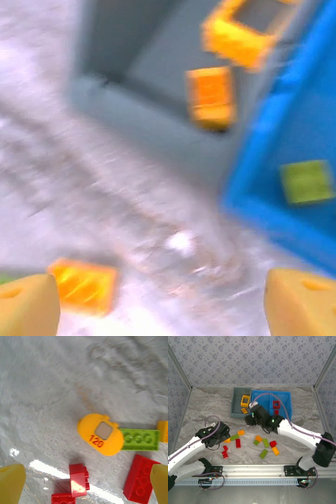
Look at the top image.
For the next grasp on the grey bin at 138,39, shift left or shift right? left
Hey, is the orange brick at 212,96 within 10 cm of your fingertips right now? no
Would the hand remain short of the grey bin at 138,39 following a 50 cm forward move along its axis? no
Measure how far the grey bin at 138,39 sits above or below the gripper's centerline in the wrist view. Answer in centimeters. up by 2.0
